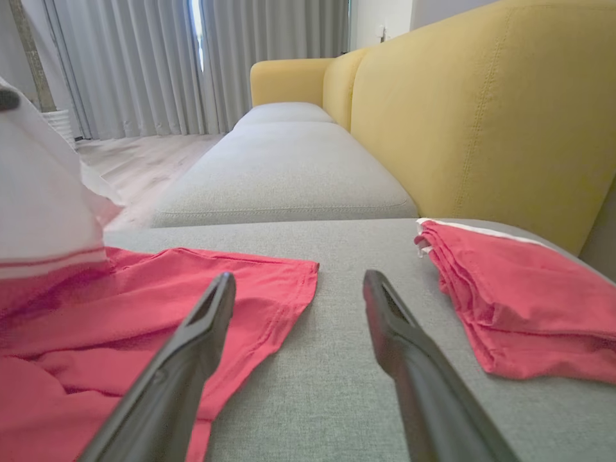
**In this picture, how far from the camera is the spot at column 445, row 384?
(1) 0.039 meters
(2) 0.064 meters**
(2) 0.064 meters

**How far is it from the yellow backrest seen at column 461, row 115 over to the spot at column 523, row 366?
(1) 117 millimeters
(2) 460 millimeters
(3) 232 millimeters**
(2) 460 millimeters

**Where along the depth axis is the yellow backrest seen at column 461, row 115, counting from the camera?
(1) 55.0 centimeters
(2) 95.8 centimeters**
(1) 55.0 centimeters

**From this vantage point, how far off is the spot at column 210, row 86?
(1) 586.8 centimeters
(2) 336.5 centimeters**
(2) 336.5 centimeters

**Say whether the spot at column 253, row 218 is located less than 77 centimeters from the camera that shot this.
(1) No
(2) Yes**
(2) Yes

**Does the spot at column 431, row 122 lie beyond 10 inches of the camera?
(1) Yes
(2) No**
(1) Yes

